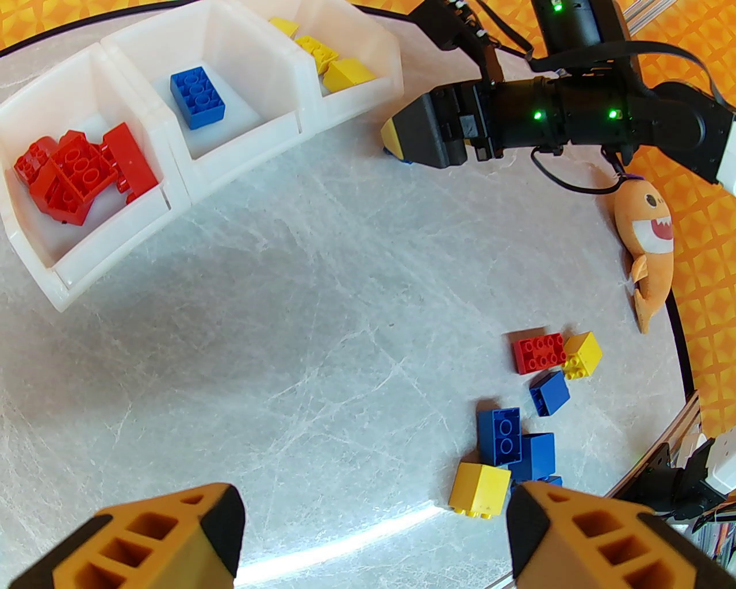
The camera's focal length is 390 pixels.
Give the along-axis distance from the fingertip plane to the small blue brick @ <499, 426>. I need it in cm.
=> 14.9 centimetres along the approach axis.
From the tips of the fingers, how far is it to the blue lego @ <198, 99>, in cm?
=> Around 31.7 centimetres to the blue lego @ <198, 99>.
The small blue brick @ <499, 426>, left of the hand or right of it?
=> My answer: right.
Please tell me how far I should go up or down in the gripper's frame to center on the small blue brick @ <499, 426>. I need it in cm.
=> Shift 13.5 centimetres down.
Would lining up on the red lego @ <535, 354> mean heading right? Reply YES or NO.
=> YES
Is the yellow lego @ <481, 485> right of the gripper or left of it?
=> Right for the yellow lego @ <481, 485>.
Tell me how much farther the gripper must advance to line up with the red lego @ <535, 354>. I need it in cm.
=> 20.5 centimetres in the pointing direction.
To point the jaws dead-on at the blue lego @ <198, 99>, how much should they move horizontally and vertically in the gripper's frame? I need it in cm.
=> The in-plane displacement from the gripper axis to the blue lego @ <198, 99> amounts to 12.8 centimetres left and 12.0 centimetres up.
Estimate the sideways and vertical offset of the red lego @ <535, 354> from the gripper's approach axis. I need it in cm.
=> The in-plane displacement from the gripper axis to the red lego @ <535, 354> amounts to 16.9 centimetres right and 10.5 centimetres down.
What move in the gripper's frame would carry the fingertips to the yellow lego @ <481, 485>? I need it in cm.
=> Move the gripper 9.7 centimetres right, 15.5 centimetres down and 10.5 centimetres forward.
